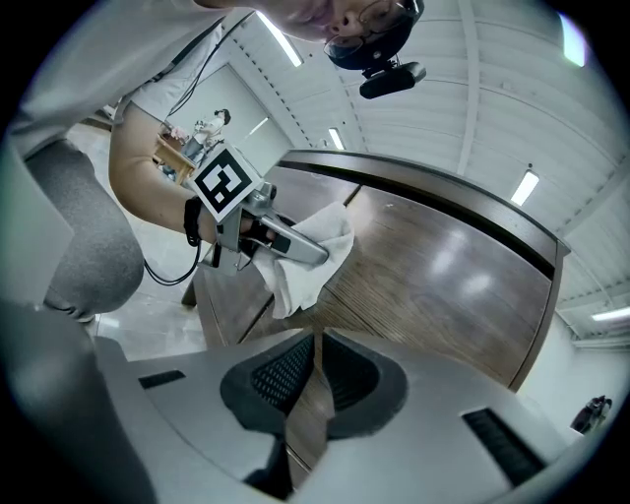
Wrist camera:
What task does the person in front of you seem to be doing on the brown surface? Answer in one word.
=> Wiping
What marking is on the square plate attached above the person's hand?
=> A black-and-white fiducial marker pattern
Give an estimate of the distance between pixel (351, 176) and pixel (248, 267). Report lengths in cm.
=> 34.0
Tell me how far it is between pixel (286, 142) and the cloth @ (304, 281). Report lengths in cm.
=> 502.1
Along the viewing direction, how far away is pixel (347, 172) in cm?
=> 33.1
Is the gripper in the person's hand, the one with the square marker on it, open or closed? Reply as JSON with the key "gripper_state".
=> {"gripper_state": "closed"}
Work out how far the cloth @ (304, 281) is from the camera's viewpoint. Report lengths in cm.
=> 21.0
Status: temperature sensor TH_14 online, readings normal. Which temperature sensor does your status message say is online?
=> The sensor reported online is TH_14.
